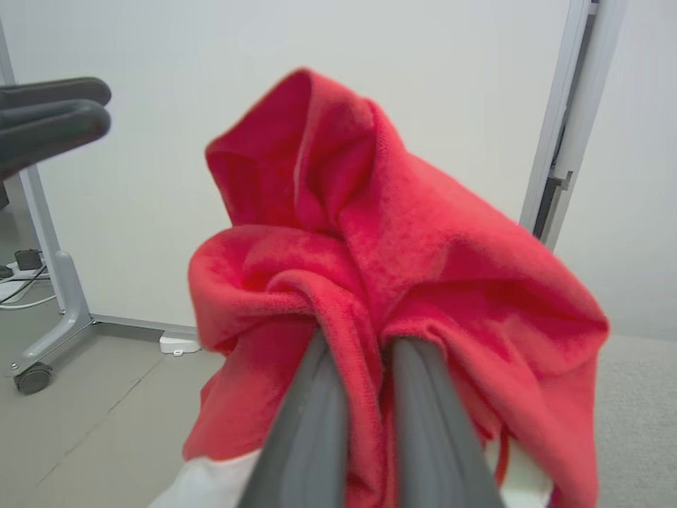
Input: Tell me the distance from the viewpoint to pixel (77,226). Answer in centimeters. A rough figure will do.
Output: 79 centimeters
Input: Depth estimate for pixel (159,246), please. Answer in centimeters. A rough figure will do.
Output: 77 centimeters
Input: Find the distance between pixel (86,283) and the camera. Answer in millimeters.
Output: 854 millimeters
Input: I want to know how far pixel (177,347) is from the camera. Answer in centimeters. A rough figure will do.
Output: 88 centimeters
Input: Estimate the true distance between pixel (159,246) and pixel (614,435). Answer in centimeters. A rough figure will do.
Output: 81 centimeters
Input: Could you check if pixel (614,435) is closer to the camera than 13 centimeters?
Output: No
